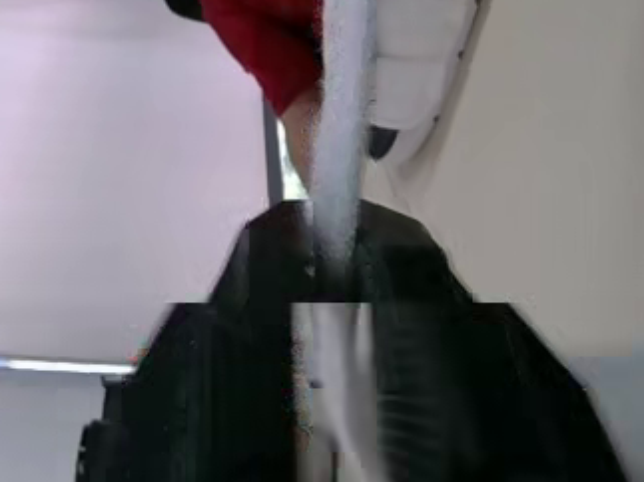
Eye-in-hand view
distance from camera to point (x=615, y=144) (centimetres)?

26.8 cm.

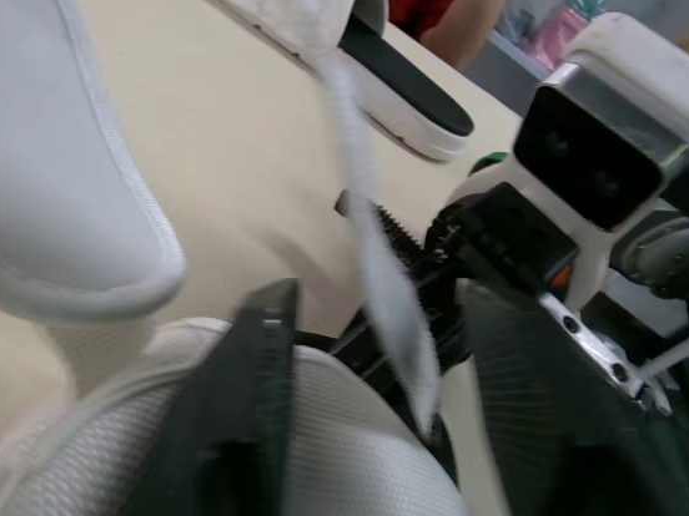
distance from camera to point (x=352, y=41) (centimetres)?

35.3 cm.

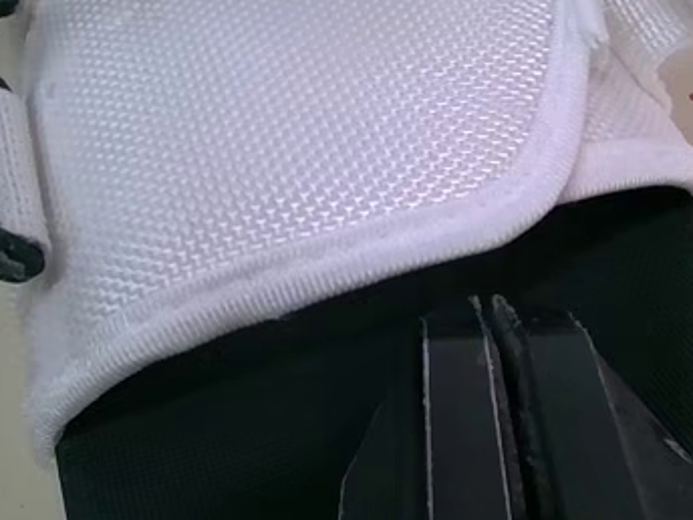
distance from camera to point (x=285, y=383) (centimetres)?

10.1 cm.

